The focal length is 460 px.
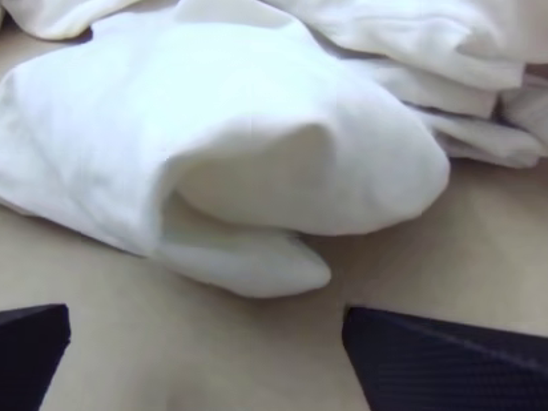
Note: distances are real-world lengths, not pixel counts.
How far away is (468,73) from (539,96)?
0.130 feet

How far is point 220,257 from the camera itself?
11.2cm

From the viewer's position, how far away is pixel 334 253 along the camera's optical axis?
16.2 cm

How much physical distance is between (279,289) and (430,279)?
0.064 meters

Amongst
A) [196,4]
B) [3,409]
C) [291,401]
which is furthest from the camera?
[196,4]

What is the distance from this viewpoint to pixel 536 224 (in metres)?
0.168

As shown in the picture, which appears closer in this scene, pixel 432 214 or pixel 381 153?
pixel 381 153

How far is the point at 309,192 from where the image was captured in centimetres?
10.8

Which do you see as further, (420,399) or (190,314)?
(190,314)

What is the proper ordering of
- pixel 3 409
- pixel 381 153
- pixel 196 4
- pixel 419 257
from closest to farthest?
pixel 3 409
pixel 381 153
pixel 419 257
pixel 196 4

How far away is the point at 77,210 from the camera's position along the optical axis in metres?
0.153

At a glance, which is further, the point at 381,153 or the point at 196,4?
the point at 196,4

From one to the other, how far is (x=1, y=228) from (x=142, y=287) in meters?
0.073

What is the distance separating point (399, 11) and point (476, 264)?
95mm

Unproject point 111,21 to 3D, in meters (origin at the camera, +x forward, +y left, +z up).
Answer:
(0.230, 0.089, 0.104)

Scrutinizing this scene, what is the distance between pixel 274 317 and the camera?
147mm

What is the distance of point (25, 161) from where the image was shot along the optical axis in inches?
6.10

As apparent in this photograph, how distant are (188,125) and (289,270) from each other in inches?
1.88

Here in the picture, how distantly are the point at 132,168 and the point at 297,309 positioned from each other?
75 mm

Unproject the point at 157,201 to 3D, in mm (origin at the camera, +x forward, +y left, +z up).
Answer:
(100, 26, 1)

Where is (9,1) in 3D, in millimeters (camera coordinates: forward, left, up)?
(255, 178, 143)

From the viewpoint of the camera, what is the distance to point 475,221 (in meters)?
0.169

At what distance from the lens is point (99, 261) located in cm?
15.9
